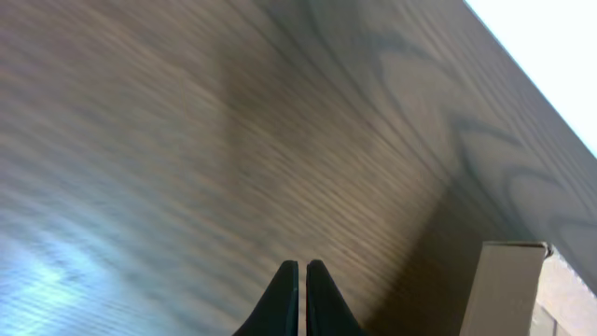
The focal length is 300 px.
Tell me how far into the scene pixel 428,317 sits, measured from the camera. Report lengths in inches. 11.2
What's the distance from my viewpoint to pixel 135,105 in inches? 7.3
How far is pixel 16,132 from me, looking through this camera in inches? 6.4
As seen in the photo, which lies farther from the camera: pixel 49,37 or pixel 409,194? pixel 409,194
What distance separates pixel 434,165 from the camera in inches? 11.0
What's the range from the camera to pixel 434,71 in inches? 10.7
